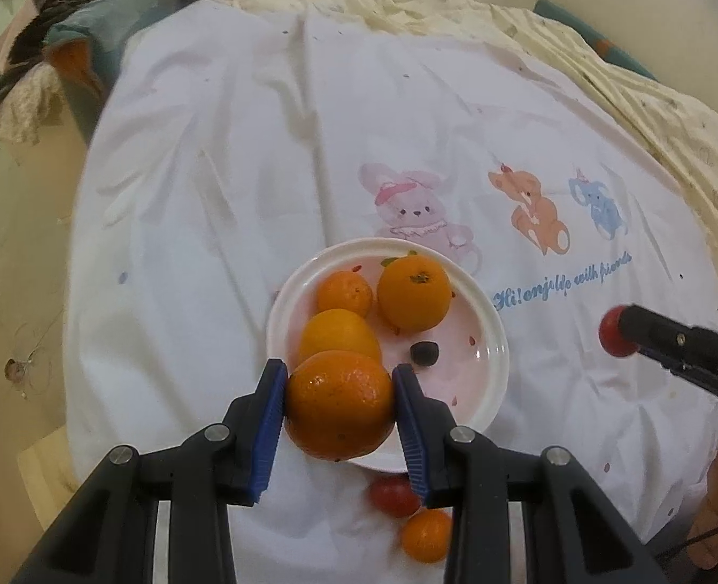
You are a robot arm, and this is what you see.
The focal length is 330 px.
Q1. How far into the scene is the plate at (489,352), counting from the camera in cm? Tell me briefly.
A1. 27 cm.

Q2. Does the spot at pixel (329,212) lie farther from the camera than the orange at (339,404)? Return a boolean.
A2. true

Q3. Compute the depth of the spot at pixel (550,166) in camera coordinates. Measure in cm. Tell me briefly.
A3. I'd say 41 cm.

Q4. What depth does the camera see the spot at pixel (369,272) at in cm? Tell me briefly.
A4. 29 cm.

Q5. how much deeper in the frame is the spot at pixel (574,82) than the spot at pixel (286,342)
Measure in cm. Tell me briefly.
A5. My estimate is 39 cm.

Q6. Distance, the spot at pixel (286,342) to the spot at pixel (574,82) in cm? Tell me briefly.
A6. It comes to 99 cm.

